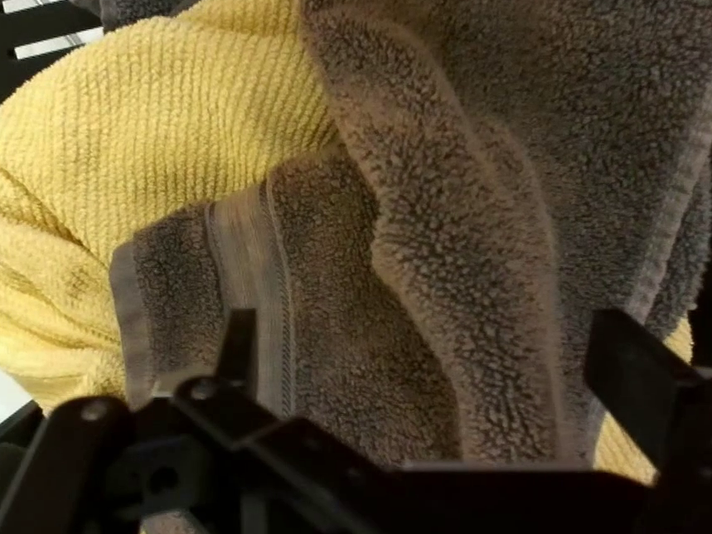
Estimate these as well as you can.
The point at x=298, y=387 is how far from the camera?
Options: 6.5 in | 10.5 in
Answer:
10.5 in
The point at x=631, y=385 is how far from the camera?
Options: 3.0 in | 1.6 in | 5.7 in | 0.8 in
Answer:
5.7 in
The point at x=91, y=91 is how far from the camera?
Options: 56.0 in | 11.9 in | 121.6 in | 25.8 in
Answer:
11.9 in
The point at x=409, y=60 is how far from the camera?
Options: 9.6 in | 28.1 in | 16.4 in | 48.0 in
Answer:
9.6 in
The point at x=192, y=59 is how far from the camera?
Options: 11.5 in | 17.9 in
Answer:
11.5 in
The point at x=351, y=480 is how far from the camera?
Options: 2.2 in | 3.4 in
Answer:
3.4 in
